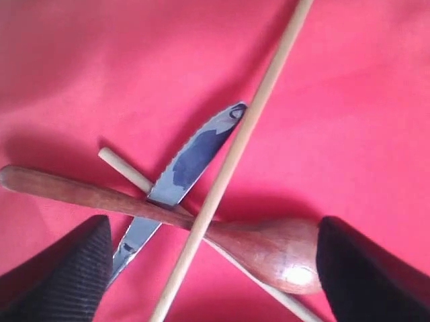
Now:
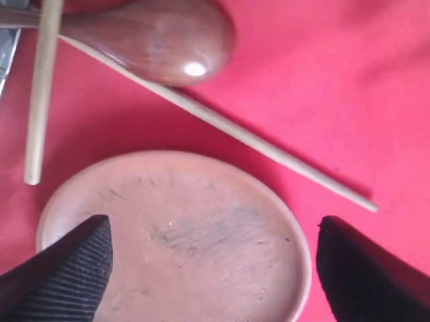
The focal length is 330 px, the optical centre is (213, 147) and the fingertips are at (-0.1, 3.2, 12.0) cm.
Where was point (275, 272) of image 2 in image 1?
out of view
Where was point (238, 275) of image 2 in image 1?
out of view
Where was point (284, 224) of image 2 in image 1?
out of view
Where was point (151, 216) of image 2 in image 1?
out of view
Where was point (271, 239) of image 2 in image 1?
out of view
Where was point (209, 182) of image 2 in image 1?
out of view
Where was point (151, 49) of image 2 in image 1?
[279, 266]
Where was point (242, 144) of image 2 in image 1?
out of view
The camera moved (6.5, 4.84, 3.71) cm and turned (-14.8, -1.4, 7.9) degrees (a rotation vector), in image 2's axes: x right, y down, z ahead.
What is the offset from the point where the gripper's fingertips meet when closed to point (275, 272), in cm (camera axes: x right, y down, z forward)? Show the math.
Match in image 1: out of view, so can't triangulate
Estimated depth: about 17.9 cm
Right of the camera = (x - centre x) * depth / focal length = (275 - 213) * 17.9 / 330 = 3.4 cm
Down from the camera = (y - centre y) * depth / focal length = (272 - 147) * 17.9 / 330 = 6.8 cm
Offset = (right, down, depth) - fingertips = (3.4, 6.8, 17.9) - (-0.1, 3.2, 12.0) = (3.5, 3.6, 5.9) cm
Between the fingers? no
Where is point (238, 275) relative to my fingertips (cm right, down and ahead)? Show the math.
Match in image 1: out of view, so can't triangulate
Estimated depth: about 18.4 cm
Right of the camera = (x - centre x) * depth / focal length = (238 - 213) * 18.4 / 330 = 1.4 cm
Down from the camera = (y - centre y) * depth / focal length = (275 - 147) * 18.4 / 330 = 7.1 cm
Offset = (right, down, depth) - fingertips = (1.4, 7.1, 18.4) - (-0.1, 3.2, 12.0) = (1.5, 3.9, 6.4) cm
Between the fingers? no
